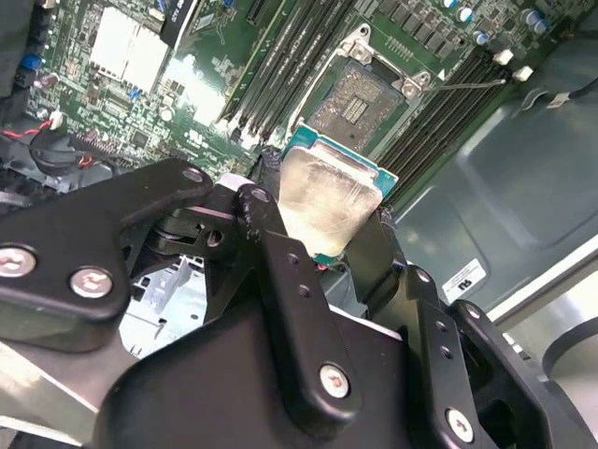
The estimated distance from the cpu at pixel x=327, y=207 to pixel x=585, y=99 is 19 centimetres.
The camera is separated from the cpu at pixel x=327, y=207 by 15 centimetres.
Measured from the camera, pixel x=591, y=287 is 32 centimetres away.
